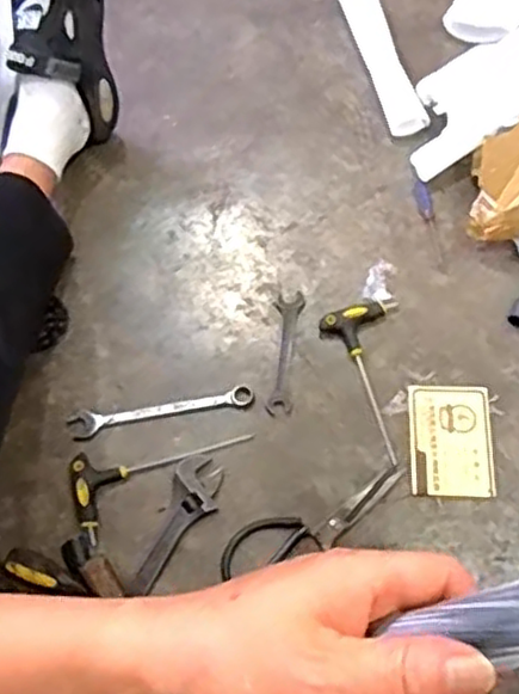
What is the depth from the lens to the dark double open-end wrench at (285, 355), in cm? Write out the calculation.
Edge pixels: (291, 296), (275, 415)
Physical size across the view ≈ 14.3 cm
Size in the image = √((291 − 275)² + (415 − 296)²) = 120 px
Focal length ≈ 790 px
Distance from the camera = focal length × physical size ÷ size in the image = 790 × 14.3 ÷ 120 = 94.1 cm
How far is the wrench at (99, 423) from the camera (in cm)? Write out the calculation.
Edge pixels: (68, 429), (252, 393)
Physical size across the view ≈ 21.6 cm
Size in the image = √((252 − 68)² + (429 − 393)²) = 187 px
Distance from the camera = focal length × physical size ÷ size in the image = 790 × 21.6 ÷ 187 = 91.3 cm
